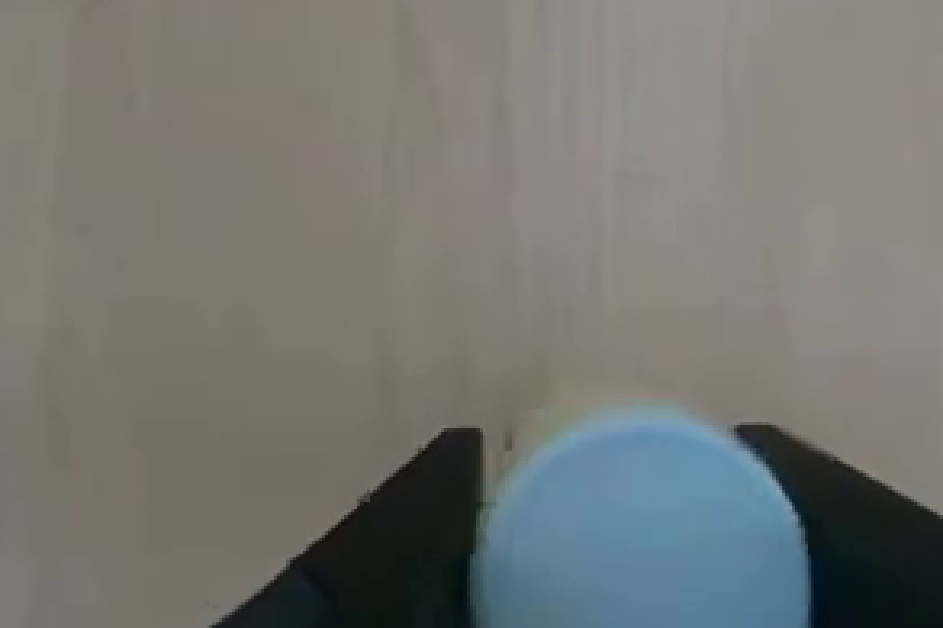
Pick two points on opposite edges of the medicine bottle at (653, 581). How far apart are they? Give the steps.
Physical size ~ 2.6 cm
Edges: (471, 581), (809, 581)
Size in pixels = 809 - 471 = 338 px
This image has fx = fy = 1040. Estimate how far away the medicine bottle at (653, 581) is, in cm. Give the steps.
Distance = focal length * physical size / size in pixels = 1040 * 2.6 / 338 = 8.0 cm
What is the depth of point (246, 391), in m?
0.15
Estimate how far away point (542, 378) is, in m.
0.15
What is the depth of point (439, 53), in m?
0.15
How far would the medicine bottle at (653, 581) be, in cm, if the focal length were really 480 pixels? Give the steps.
Distance = focal length * physical size / size in pixels = 480 * 2.6 / 338 = 3.7 cm
